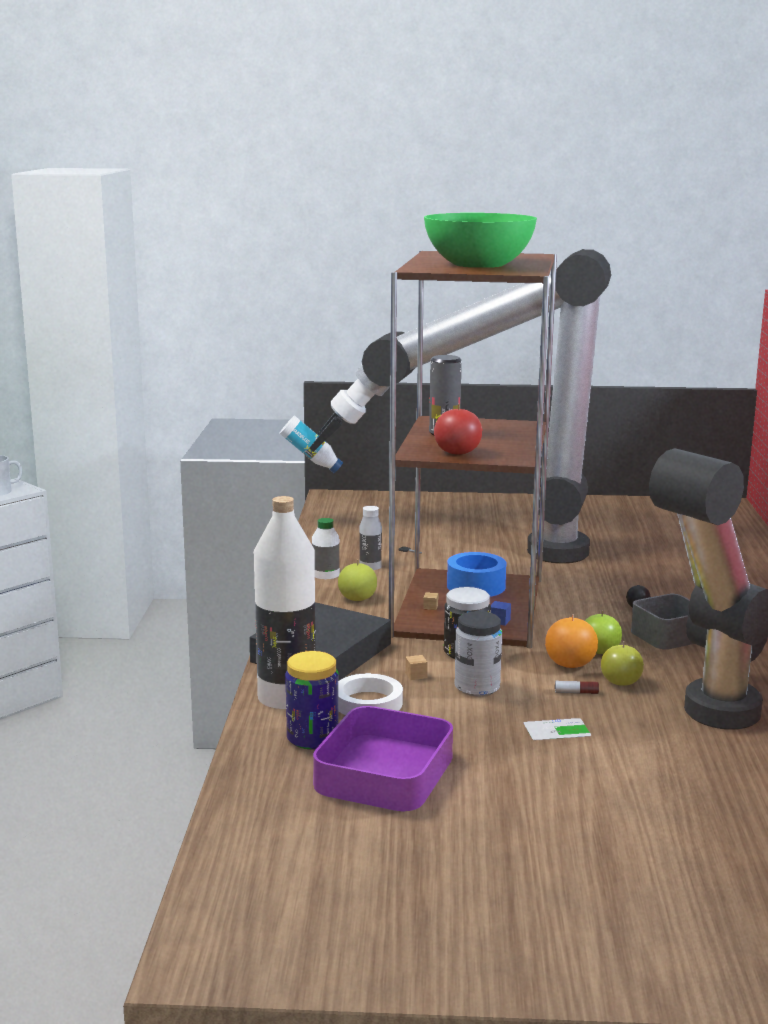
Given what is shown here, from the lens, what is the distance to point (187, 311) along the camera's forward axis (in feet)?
13.720

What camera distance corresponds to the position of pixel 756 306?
165.55 inches

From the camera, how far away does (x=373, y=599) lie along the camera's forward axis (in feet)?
7.391

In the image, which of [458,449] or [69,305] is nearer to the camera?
[458,449]

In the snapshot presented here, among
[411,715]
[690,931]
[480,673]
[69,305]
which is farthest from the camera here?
[69,305]

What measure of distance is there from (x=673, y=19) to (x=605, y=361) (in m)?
1.099

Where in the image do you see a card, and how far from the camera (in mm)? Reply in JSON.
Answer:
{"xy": [557, 729], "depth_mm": 1785}

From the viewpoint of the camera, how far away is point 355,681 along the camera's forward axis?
1.887 m

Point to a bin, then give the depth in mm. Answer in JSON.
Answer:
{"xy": [658, 627], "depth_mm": 2047}

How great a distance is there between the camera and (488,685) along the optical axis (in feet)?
6.157

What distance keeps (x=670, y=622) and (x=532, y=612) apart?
8.92 inches

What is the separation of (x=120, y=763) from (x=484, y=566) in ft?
4.961

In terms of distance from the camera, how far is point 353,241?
13.513ft

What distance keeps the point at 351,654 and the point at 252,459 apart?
1.327 meters

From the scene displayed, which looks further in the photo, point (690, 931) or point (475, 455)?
point (475, 455)

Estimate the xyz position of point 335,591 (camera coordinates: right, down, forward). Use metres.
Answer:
(-0.089, 0.146, 2.289)

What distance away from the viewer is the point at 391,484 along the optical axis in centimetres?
200.7

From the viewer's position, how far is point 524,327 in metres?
4.215

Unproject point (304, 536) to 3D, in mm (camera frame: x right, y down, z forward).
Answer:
(-115, 35, 1798)
